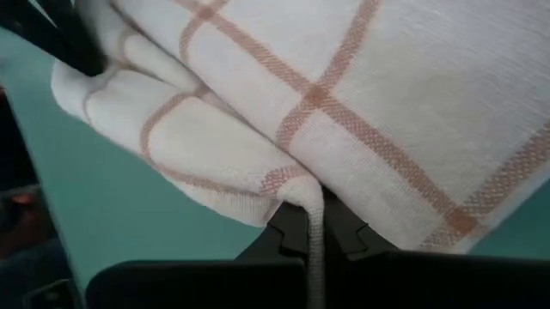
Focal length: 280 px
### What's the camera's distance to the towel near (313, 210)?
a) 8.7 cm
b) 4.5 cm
a) 8.7 cm

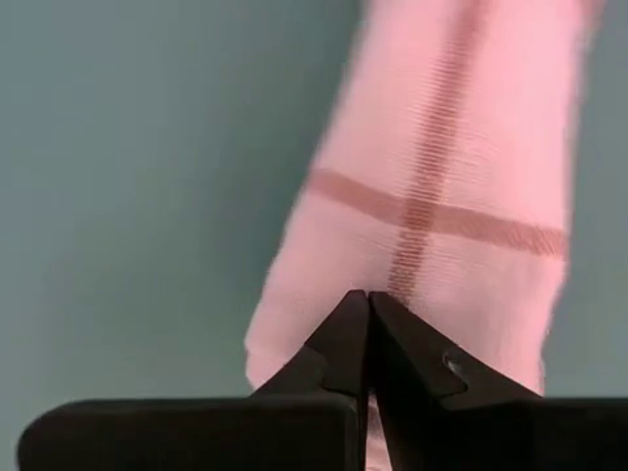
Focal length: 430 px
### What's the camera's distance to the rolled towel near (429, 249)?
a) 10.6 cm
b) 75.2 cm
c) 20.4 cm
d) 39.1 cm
a) 10.6 cm

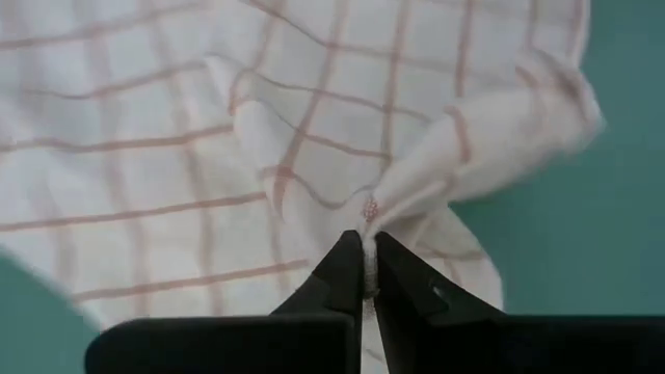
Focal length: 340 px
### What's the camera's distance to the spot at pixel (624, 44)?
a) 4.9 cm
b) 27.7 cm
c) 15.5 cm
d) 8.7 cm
b) 27.7 cm

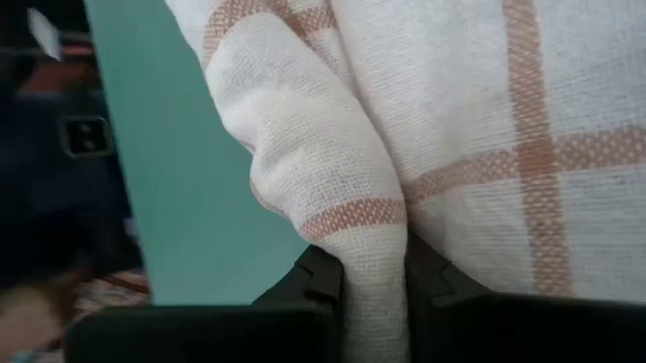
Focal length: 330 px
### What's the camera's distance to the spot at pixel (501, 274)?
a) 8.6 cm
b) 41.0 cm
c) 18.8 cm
a) 8.6 cm

